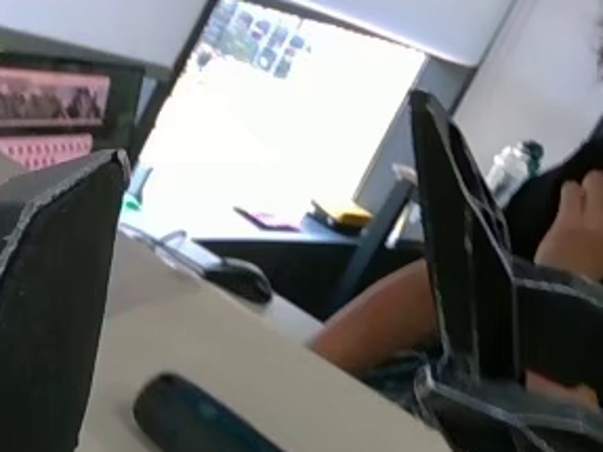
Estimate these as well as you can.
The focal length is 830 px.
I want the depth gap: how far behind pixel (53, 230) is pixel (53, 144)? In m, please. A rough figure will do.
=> 0.78 meters more distance.
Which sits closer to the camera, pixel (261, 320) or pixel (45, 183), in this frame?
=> Pixel (45, 183) is closer.
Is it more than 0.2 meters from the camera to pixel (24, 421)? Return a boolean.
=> false
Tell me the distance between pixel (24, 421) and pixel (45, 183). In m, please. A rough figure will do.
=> approx 0.02 meters
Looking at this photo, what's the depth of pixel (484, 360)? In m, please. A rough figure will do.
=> Roughly 0.18 meters.
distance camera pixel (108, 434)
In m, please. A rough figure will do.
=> 0.46 meters from the camera.
